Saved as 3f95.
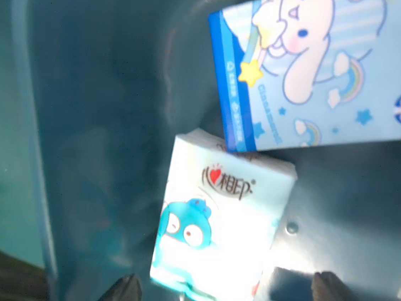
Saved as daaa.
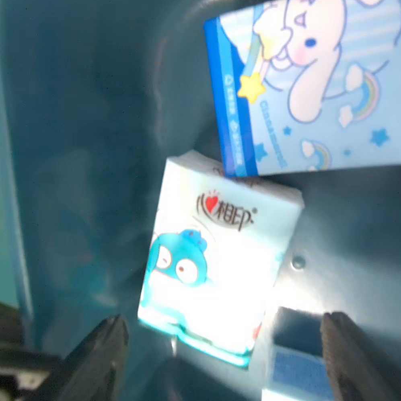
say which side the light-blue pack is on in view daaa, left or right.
Right
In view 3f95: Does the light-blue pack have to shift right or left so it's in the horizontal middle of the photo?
Left
